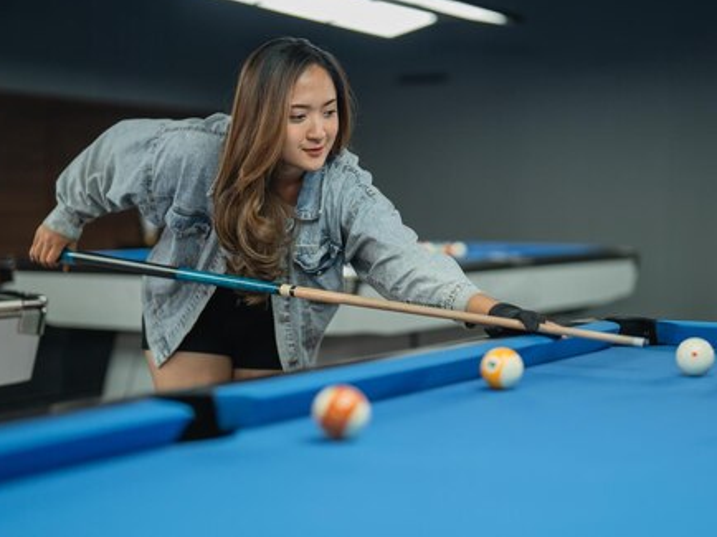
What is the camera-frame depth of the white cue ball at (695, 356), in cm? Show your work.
Edges: (675, 356), (715, 356)
Physical span parallel to the image plane ~ 6.8 cm
Span in the image = 715 - 675 = 40 px
Focal length ~ 980 px
Depth = focal length * physical span / span in the image = 980 * 6.8 / 40 = 166.6 cm
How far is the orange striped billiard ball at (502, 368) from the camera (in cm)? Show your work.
Edges: (479, 368), (524, 368)
Physical span parallel to the image plane ~ 7.0 cm
Span in the image = 524 - 479 = 45 px
Depth = focal length * physical span / span in the image = 980 * 7.0 / 45 = 152.4 cm
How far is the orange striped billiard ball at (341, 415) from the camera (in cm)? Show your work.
Edges: (311, 412), (371, 412)
Physical span parallel to the image plane ~ 7.3 cm
Span in the image = 371 - 311 = 60 px
Depth = focal length * physical span / span in the image = 980 * 7.3 / 60 = 119.2 cm
